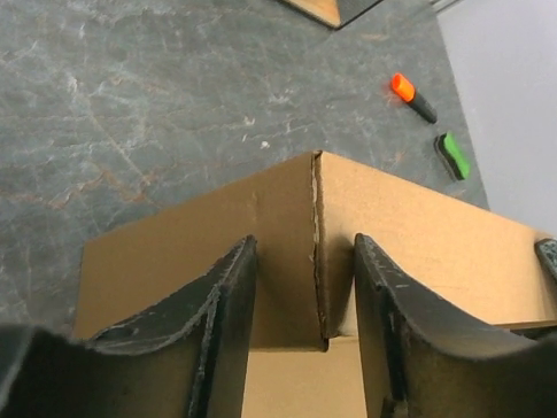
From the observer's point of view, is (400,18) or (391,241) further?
(400,18)

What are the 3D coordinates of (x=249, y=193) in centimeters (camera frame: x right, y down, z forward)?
(-1.0, -0.6, 16.5)

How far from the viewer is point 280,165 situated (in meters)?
0.157

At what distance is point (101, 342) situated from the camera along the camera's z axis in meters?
0.071

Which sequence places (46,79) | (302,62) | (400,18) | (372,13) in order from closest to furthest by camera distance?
(46,79) → (302,62) → (372,13) → (400,18)

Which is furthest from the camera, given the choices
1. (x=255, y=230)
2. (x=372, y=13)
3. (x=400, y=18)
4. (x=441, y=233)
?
(x=400, y=18)

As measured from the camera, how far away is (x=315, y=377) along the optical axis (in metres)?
0.360

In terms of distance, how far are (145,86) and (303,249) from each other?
0.233 m

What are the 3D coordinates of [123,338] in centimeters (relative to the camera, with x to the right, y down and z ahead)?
(-2.4, 2.0, 7.3)

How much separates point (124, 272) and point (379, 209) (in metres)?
0.130

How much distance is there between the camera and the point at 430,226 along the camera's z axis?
0.191 m

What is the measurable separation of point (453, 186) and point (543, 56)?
294 millimetres

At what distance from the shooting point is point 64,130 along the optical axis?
278 mm

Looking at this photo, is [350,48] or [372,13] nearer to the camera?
[350,48]

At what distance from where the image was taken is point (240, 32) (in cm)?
41.2

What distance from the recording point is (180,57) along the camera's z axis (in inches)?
13.99

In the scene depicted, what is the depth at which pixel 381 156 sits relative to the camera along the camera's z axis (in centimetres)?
53.0

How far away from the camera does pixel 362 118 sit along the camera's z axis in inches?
20.50

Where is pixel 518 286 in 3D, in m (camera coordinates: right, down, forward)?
(0.135, 0.044, 0.244)

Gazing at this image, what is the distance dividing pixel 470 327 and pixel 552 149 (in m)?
0.759

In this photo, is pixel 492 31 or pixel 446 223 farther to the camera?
pixel 492 31

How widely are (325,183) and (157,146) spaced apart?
20.3cm

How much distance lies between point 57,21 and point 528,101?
715mm
